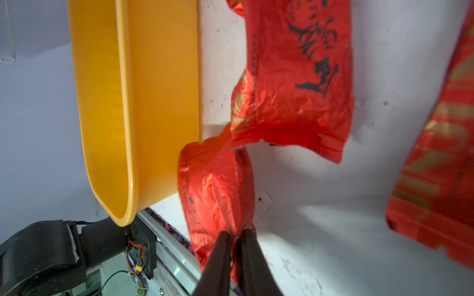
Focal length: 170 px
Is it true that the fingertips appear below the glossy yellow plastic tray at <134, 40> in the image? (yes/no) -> yes
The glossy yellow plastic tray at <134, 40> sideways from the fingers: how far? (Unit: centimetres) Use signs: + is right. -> -5.8
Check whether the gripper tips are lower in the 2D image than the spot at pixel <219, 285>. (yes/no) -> no
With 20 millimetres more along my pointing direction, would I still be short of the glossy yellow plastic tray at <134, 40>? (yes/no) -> yes
